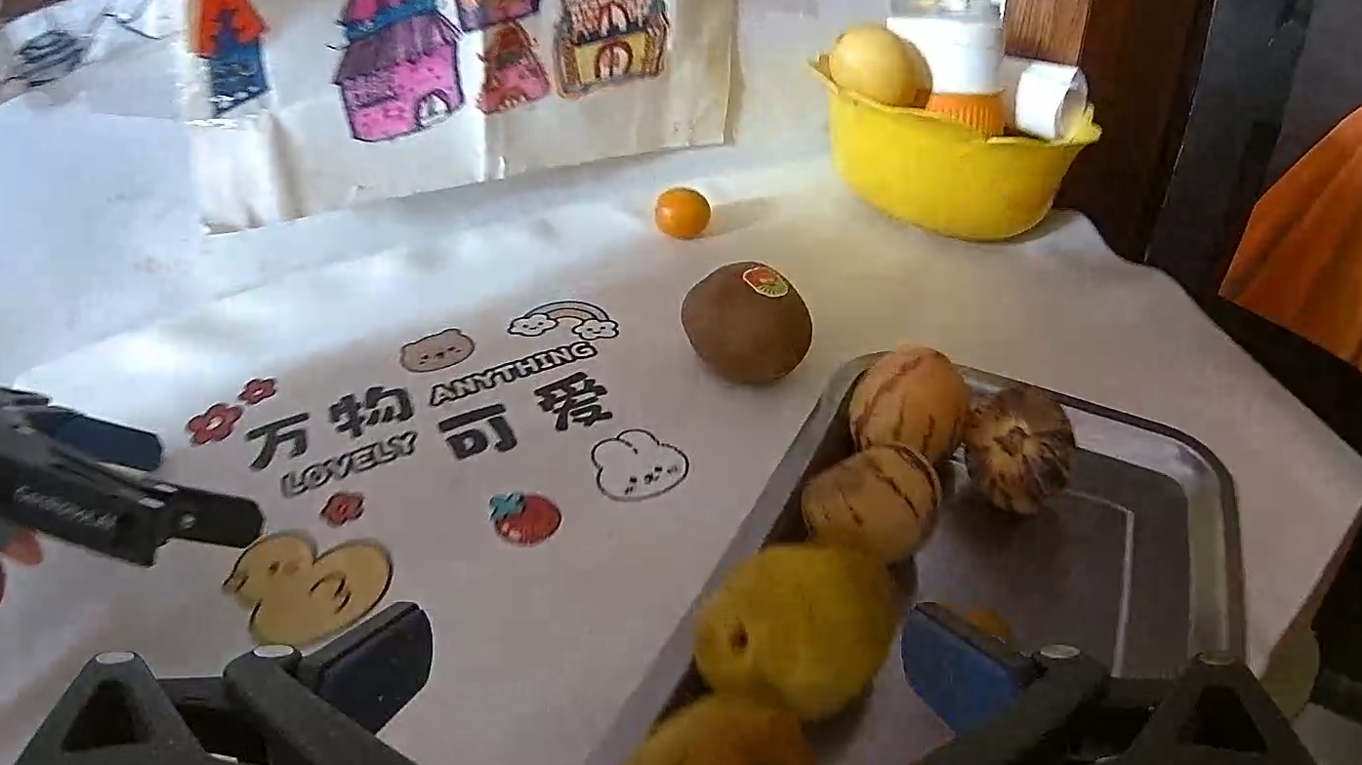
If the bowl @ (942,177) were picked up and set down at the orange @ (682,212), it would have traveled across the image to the left.
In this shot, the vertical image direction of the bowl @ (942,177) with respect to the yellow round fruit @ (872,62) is down.
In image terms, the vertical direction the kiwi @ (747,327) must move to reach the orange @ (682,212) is up.
